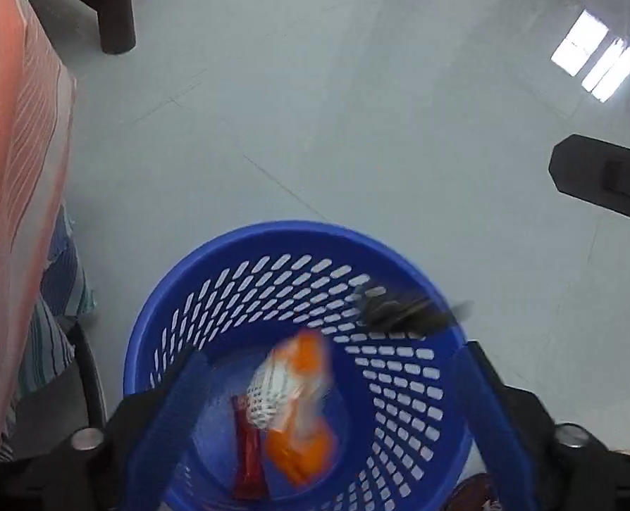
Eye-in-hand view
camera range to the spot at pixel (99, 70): 0.69 meters
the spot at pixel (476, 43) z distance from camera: 1.08 meters
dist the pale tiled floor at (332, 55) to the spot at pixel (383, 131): 0.24 meters
